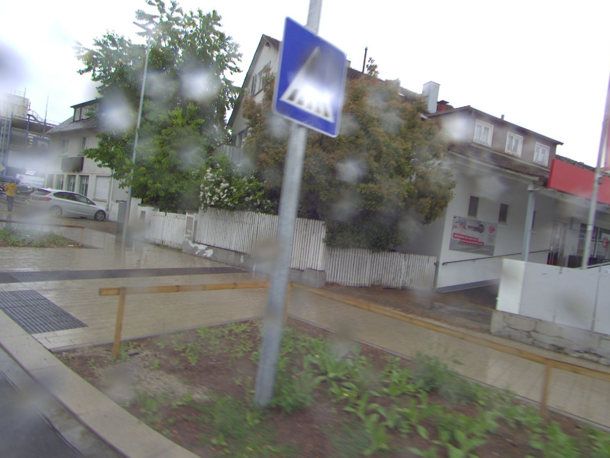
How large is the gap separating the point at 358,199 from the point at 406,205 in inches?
56.1

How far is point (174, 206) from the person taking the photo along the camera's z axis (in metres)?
14.9

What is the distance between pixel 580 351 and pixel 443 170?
17.6ft

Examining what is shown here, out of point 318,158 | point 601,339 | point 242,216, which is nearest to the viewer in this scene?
point 601,339

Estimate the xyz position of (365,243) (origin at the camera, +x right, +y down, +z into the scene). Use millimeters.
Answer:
(1597, 374, 9853)

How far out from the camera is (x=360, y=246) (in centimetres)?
993

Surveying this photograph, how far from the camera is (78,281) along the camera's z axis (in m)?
6.97

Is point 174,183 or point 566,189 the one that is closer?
point 566,189

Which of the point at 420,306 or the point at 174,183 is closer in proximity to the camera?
the point at 420,306

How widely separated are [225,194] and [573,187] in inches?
354

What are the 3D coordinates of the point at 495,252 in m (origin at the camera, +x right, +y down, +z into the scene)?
(6.24, 0.74, 12.16)

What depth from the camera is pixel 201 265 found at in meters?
11.3

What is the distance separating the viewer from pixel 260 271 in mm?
10529

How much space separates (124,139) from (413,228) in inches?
612

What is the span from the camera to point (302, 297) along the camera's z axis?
26.1 ft

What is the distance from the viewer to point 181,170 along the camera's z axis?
1502 centimetres

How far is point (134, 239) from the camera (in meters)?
15.3

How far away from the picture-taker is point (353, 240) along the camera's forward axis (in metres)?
9.52

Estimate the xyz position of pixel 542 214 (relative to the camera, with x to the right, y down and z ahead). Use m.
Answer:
(8.40, -0.50, 13.09)

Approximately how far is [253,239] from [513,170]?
751 centimetres

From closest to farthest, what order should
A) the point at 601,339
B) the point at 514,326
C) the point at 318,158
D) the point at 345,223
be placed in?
the point at 601,339 < the point at 514,326 < the point at 318,158 < the point at 345,223

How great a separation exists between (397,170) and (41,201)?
2084 centimetres

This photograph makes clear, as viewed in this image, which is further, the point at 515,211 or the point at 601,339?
the point at 515,211
